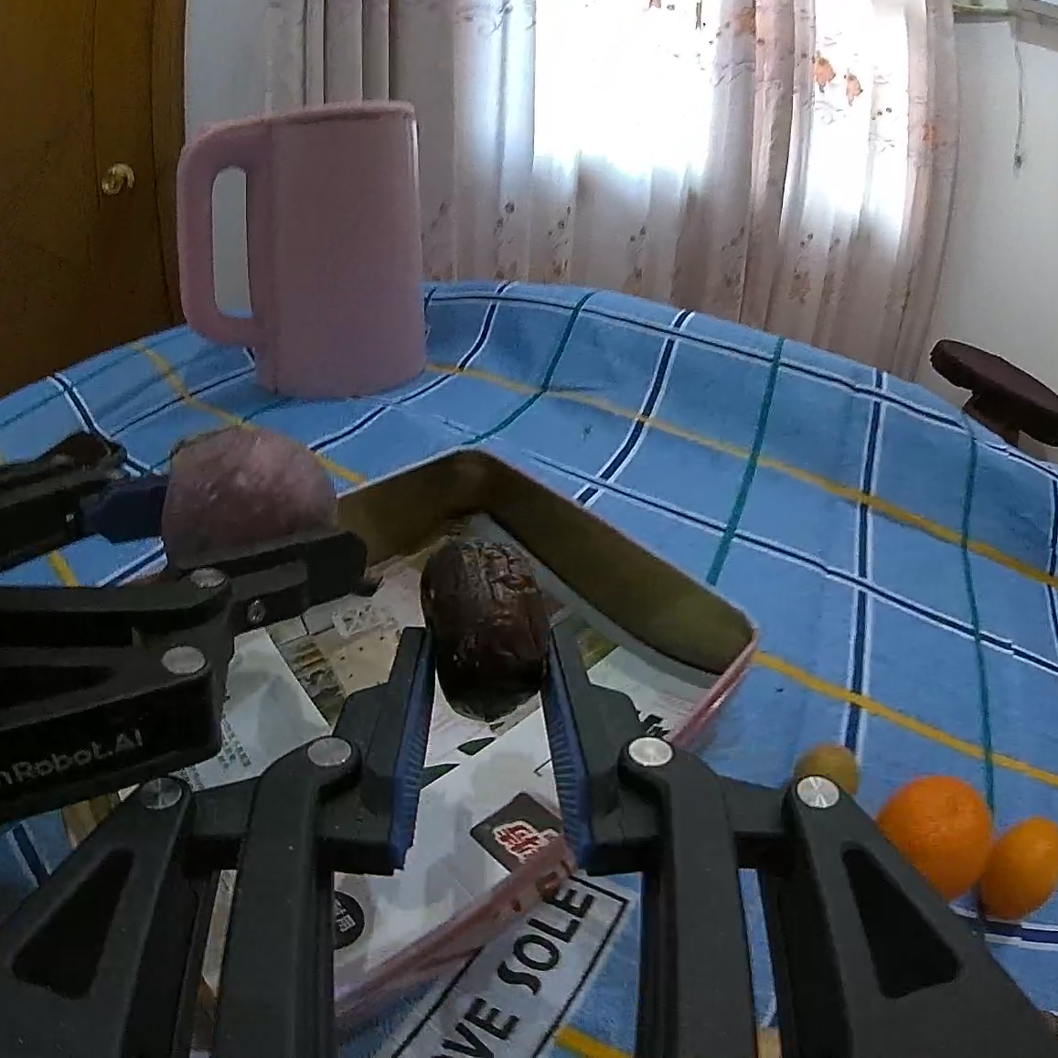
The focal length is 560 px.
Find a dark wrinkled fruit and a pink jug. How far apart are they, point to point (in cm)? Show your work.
Dark wrinkled fruit: at (483, 605), depth ≈ 10.4 cm
Pink jug: at (336, 325), depth ≈ 37.2 cm
Difference in the image plane ≈ 17.5 cm
Depth difference = 37.2 − 10.4 = 26.8 cm
Distance = √(difference in the image plane² + depth difference²) = √(17.5² + 26.8²) = 32.0 cm
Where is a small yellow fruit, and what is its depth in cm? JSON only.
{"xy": [833, 763], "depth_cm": 14.1}
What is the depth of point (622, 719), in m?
0.088
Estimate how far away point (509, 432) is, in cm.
35.1
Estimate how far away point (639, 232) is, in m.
1.108
